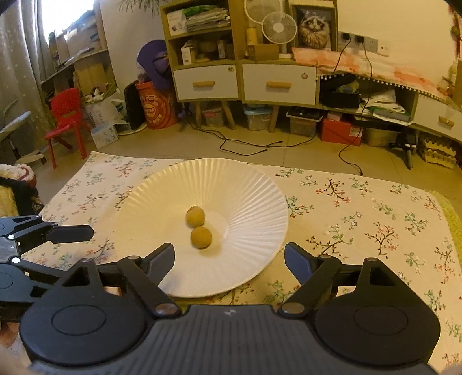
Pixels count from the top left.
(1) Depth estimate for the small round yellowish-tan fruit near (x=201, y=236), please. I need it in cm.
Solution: 24.4 cm
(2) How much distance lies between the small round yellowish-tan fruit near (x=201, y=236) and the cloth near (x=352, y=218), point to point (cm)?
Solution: 20.0 cm
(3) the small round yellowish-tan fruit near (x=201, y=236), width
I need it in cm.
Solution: 2.5 cm
